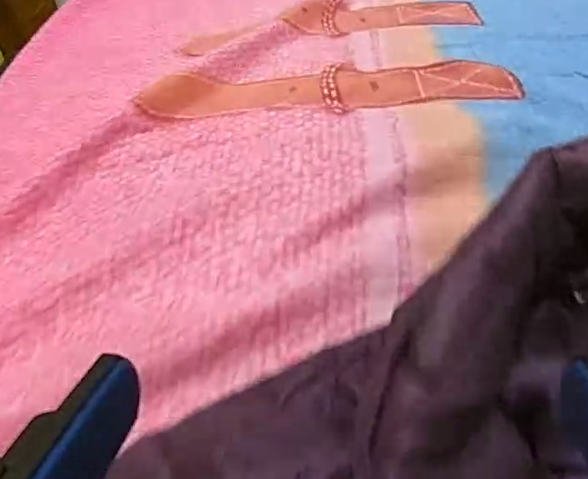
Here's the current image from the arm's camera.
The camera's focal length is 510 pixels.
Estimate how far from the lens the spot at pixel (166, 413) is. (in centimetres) roughly 19.2 centimetres
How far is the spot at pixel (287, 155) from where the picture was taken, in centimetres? roughly 27.9 centimetres
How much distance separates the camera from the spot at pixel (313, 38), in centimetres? roughly 37.6 centimetres
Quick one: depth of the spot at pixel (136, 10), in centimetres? roughly 46.4 centimetres
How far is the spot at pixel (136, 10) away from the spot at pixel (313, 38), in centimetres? roughly 21.1 centimetres
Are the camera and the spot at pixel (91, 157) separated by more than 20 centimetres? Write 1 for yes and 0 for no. 1
